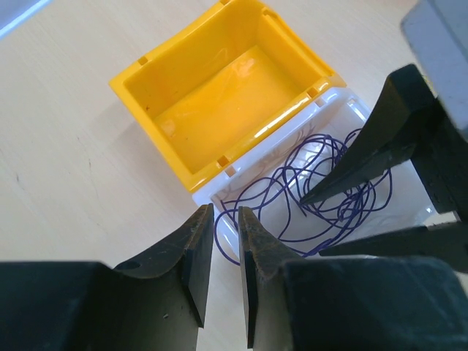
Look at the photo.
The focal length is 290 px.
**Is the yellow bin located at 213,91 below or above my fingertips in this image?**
above

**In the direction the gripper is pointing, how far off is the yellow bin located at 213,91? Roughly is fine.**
approximately 0.19 m

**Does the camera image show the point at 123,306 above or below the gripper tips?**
below

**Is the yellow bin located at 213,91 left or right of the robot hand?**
left

